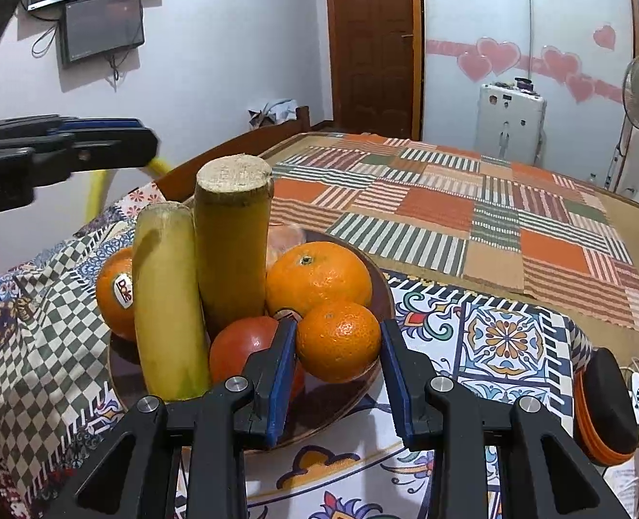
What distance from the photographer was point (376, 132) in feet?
8.303

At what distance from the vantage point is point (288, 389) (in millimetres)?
89

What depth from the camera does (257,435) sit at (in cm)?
6.5

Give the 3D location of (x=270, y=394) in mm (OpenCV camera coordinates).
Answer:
(-14, 37, 76)

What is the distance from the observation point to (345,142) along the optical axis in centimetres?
113.5

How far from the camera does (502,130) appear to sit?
1.233 m

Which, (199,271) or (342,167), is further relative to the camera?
(342,167)

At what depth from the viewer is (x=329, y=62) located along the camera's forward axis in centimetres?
231.3

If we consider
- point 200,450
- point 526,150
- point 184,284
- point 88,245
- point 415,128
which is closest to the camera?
point 200,450

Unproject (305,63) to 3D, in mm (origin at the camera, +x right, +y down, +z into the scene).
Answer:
(-145, -1674, 2157)

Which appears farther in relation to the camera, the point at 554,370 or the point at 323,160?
the point at 323,160

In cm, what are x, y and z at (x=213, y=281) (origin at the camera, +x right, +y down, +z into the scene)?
(-5.2, 1.1, 13.8)

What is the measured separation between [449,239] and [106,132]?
0.604 metres

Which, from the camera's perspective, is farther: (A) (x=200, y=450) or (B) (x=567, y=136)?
(B) (x=567, y=136)

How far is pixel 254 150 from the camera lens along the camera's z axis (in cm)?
104.9

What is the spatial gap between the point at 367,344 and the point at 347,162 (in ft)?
3.012

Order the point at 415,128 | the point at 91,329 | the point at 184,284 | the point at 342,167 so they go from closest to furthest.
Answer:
the point at 184,284, the point at 91,329, the point at 342,167, the point at 415,128

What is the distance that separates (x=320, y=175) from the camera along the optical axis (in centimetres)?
87.9

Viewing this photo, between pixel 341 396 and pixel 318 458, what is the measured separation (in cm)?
3.8

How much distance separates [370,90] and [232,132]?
53.61 inches

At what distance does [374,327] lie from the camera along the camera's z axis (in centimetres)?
10.7

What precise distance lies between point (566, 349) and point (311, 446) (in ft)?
0.596

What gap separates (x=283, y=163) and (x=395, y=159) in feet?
1.264
